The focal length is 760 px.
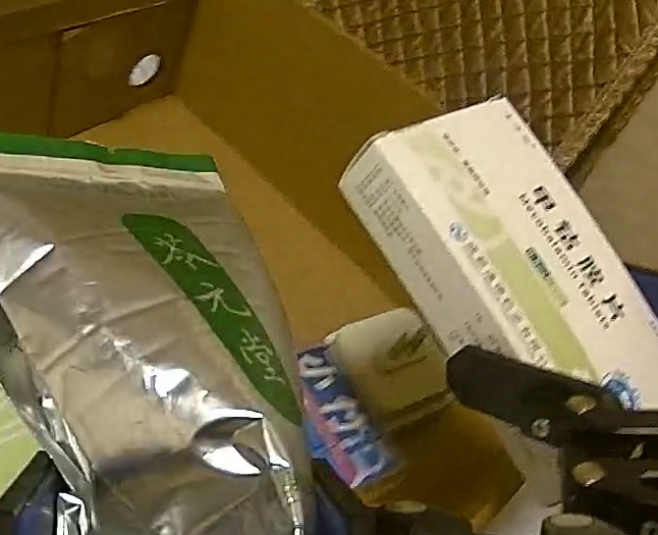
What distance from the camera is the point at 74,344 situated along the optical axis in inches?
4.95

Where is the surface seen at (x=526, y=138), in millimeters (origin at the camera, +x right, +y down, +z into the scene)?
(70, -45, 257)

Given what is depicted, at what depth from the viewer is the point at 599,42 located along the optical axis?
729mm

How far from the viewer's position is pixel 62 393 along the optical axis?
0.122 m

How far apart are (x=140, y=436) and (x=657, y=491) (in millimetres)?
112

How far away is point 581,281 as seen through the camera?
0.781 feet

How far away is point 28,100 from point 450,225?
283mm

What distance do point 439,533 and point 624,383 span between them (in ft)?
0.501

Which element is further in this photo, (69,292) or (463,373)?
(463,373)

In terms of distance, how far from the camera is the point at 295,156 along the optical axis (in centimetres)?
46.6

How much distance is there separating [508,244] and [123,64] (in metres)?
0.304

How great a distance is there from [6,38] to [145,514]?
1.037 ft

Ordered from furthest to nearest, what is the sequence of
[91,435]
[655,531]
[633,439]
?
[633,439] > [655,531] > [91,435]

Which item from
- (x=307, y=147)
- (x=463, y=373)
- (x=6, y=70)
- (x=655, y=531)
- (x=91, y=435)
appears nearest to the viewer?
(x=91, y=435)

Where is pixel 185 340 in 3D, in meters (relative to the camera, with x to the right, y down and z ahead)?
(-0.025, 0.013, 0.131)

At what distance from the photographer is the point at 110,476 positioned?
11.8cm

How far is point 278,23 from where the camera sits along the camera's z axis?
426mm

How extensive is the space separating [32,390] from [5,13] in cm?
29.0

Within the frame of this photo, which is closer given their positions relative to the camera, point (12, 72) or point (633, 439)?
point (633, 439)

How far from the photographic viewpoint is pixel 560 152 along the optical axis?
78.9 centimetres

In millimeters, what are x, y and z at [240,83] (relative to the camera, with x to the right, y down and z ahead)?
(-53, -116, 467)

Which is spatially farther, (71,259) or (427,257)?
(427,257)

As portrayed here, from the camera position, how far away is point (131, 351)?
127 millimetres
